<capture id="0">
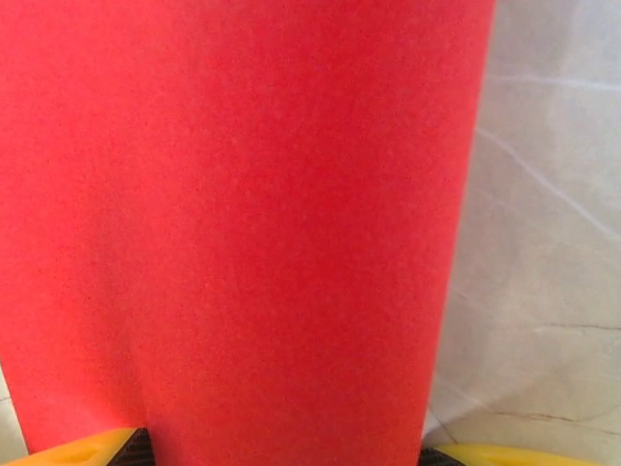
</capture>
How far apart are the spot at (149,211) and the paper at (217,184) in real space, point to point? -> Roughly 12 millimetres in a straight line.
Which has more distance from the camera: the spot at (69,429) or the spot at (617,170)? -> the spot at (69,429)
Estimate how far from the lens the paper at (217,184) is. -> That's 68 millimetres.
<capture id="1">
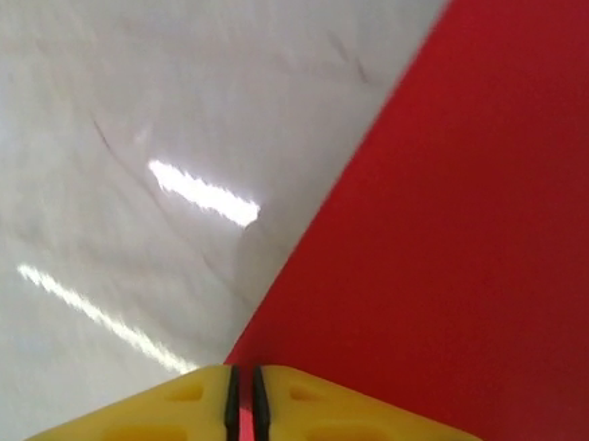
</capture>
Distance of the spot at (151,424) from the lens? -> It's roughly 70 millimetres from the lens.
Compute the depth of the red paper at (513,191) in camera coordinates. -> Close to 69 millimetres.
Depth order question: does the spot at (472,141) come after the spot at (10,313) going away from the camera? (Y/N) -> N
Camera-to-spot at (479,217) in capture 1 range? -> Its depth is about 72 millimetres.
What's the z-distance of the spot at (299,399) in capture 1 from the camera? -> Approximately 78 millimetres.
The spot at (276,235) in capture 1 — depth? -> About 83 millimetres from the camera.
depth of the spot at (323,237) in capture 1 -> 79 millimetres.
